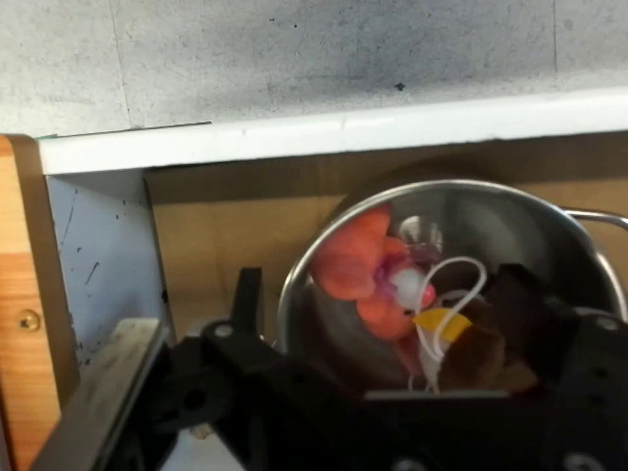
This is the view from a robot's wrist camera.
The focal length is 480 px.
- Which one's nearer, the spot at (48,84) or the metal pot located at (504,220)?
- the metal pot located at (504,220)
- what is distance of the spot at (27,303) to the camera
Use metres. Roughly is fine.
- 0.16 m
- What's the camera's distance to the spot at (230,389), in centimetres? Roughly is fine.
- 11 cm
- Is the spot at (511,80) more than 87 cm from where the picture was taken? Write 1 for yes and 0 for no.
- 0
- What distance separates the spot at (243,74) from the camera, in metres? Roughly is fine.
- 0.70 m
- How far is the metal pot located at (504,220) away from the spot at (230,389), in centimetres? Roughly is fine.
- 14 cm
